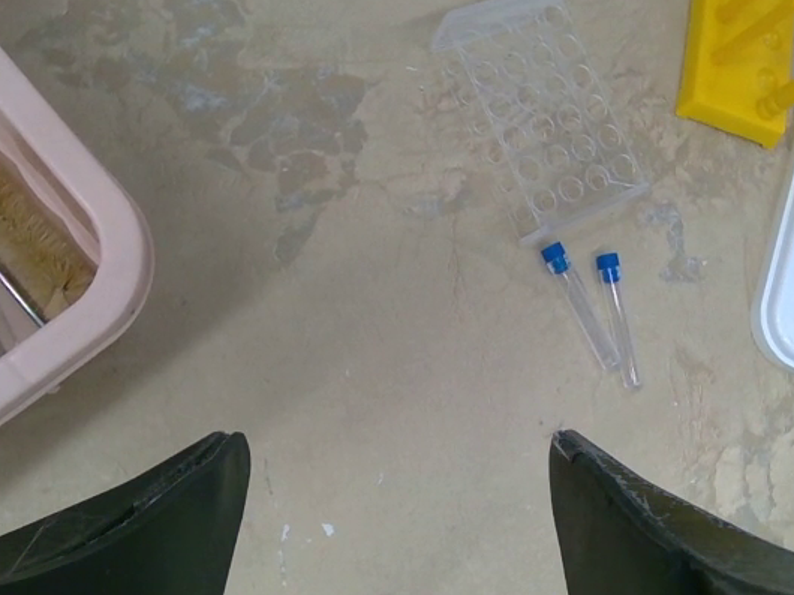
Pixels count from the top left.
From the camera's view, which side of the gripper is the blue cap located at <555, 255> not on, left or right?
Left.
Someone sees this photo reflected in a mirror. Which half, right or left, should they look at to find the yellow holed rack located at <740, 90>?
Left.
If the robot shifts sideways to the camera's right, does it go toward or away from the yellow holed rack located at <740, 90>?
Toward.
